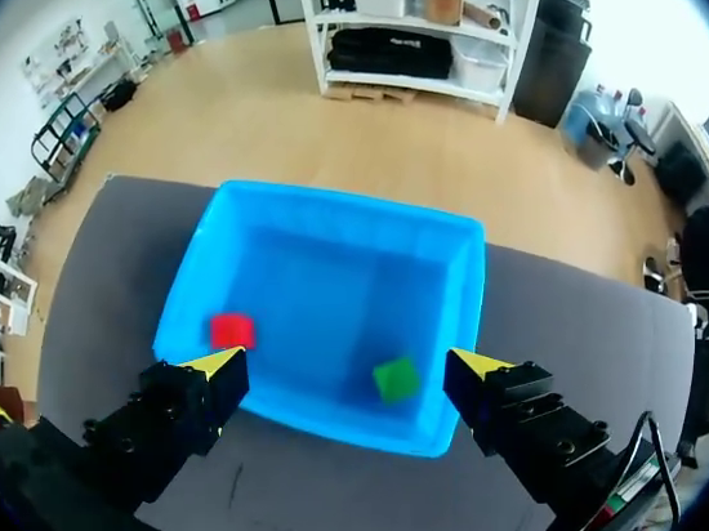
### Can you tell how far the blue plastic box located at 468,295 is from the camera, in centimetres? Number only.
17.8

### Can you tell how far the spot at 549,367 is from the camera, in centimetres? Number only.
20.3

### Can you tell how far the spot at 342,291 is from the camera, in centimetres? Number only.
24.9

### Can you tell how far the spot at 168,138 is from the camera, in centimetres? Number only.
151.0

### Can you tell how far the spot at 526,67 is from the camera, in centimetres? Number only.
98.7

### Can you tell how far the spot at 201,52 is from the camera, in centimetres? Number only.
220.3

